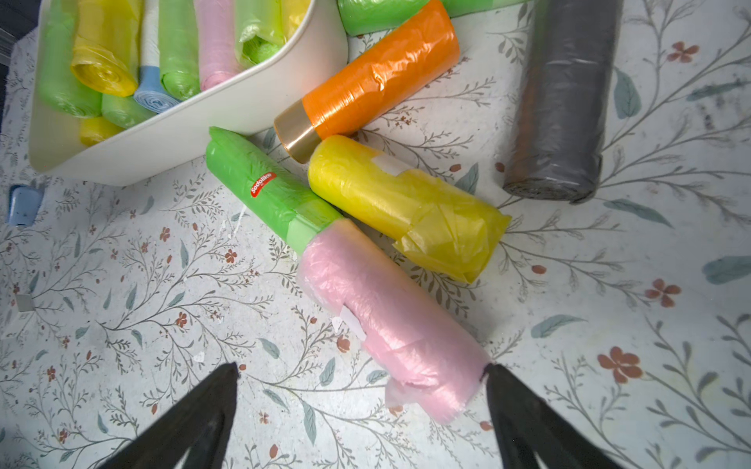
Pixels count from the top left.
Viewing this photo upside down, on which side of the green roll located at column 272, row 192 does the yellow roll located at column 444, row 227 appear: right or left? -> Left
After trading the spots of the yellow roll located at column 444, row 227 and the green roll located at column 272, row 192, which way would the yellow roll located at column 444, row 227 have moved in the picture, left or right? -> Left
